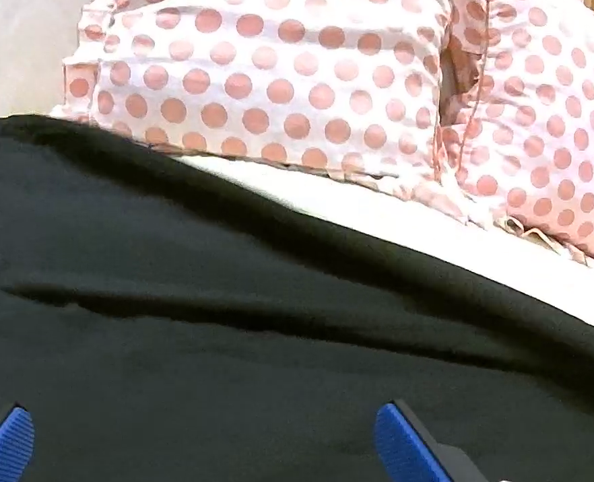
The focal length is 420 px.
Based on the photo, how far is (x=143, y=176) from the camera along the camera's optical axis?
307 millimetres

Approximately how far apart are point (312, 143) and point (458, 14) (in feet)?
0.979

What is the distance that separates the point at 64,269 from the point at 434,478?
8.58 inches

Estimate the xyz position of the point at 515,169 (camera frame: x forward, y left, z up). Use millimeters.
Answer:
(473, -285, 97)

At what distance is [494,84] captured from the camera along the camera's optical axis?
0.475 metres

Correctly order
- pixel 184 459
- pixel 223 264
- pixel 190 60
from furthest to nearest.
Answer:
pixel 190 60
pixel 223 264
pixel 184 459

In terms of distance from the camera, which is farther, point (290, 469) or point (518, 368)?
point (518, 368)

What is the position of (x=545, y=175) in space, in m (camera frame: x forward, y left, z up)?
(0.462, -0.328, 0.093)

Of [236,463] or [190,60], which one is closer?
[236,463]

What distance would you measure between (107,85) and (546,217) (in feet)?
1.858

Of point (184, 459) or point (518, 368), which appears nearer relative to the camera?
point (184, 459)

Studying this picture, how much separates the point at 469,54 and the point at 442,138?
0.429 feet

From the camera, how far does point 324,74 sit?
422 millimetres

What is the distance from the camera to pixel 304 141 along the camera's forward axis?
44.1 cm

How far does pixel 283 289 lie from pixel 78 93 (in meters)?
0.404

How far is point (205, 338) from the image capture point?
0.208m

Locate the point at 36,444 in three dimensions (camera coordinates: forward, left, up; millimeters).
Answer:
(127, 103, -82)

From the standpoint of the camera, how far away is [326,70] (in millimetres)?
421

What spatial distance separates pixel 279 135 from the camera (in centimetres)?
43.7

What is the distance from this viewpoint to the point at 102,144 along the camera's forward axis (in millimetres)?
319

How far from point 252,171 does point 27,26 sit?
0.427 metres

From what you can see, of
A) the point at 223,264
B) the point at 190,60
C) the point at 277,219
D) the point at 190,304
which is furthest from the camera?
the point at 190,60

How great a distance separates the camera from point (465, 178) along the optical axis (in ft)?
1.650
